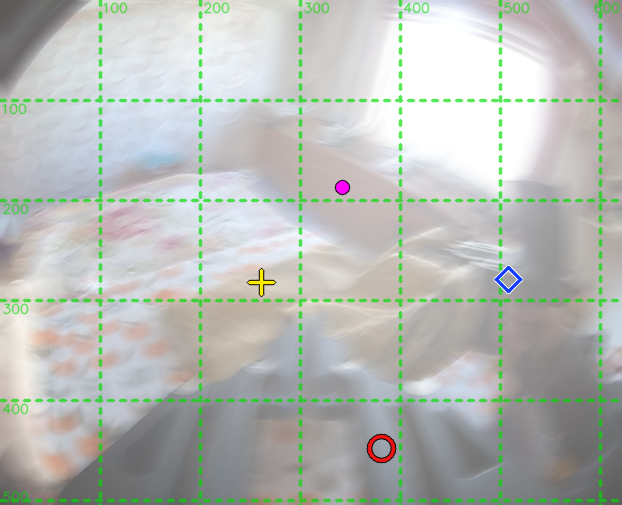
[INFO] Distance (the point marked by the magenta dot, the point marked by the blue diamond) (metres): 1.375
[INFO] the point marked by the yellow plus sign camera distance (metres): 0.280
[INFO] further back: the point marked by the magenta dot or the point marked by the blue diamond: point marked by the magenta dot
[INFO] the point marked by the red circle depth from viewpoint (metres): 0.043
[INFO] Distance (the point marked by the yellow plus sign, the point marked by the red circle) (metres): 0.249
